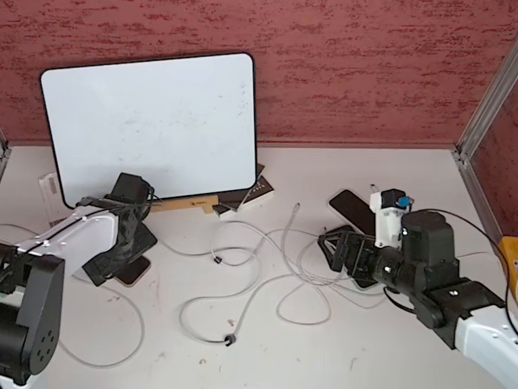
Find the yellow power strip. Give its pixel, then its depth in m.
(517, 256), 1.017 m
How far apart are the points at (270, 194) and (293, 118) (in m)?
0.214
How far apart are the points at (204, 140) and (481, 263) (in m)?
0.637
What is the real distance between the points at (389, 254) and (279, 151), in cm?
56.5
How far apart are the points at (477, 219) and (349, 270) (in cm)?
53.2
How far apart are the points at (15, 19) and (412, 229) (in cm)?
86.0
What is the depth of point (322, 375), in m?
0.882
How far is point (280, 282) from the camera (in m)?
0.999
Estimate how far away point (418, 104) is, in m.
1.171
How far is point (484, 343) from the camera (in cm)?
55.0
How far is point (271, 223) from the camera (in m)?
1.089
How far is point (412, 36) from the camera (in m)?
1.033
